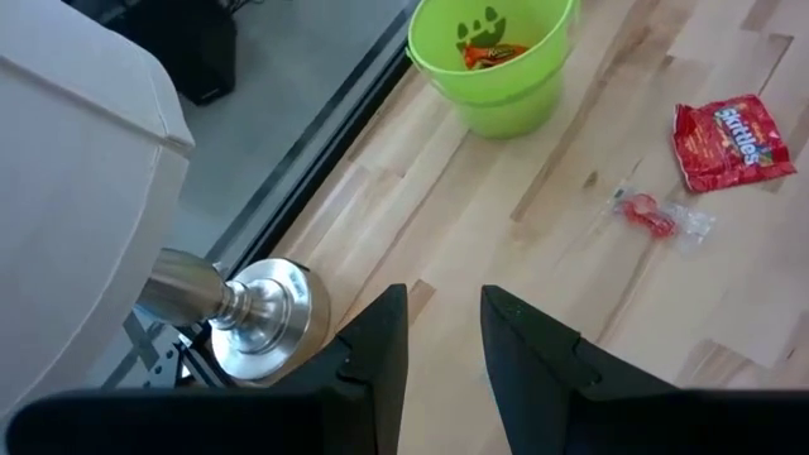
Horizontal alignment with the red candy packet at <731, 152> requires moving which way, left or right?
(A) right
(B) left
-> A
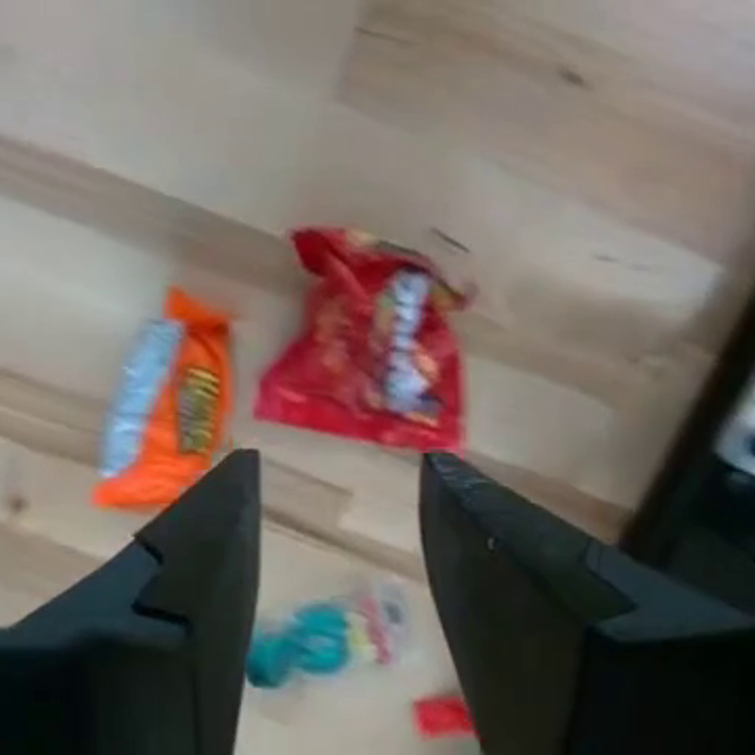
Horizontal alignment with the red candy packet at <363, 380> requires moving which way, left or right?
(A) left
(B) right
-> B
